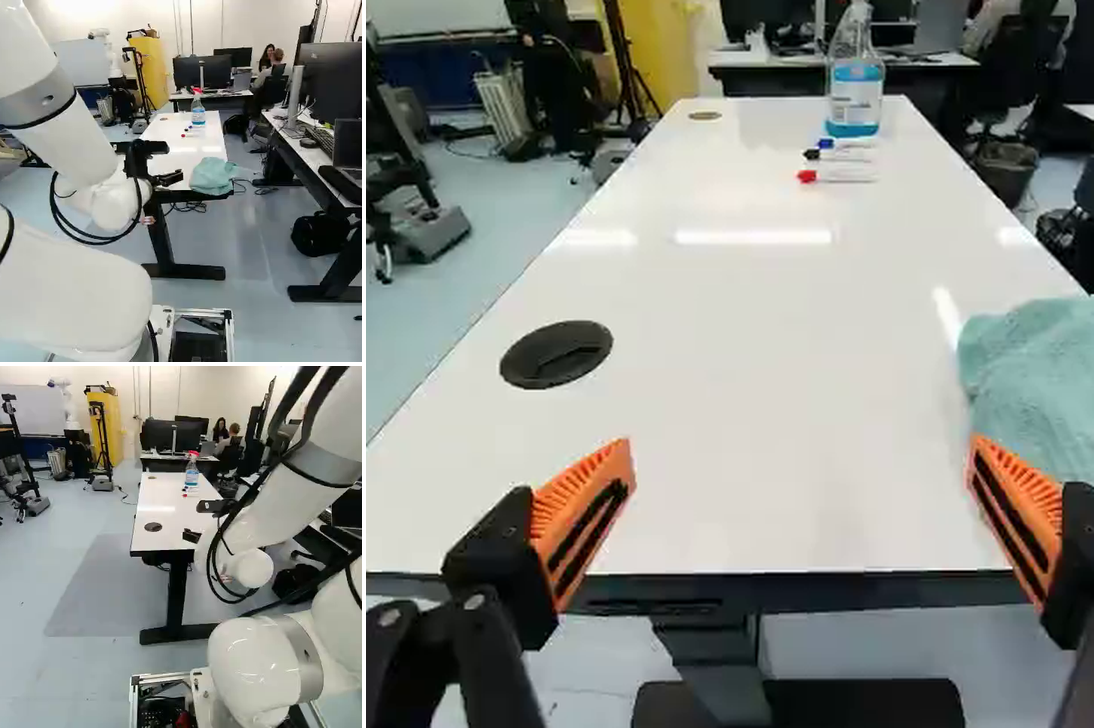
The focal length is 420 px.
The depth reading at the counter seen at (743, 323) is 0.4 meters.
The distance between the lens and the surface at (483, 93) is 3.3 meters.
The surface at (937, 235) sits 0.5 meters from the camera.
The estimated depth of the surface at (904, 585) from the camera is 0.2 meters.
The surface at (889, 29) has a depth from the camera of 1.9 meters.
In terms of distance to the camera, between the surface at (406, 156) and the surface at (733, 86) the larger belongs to the surface at (406, 156).
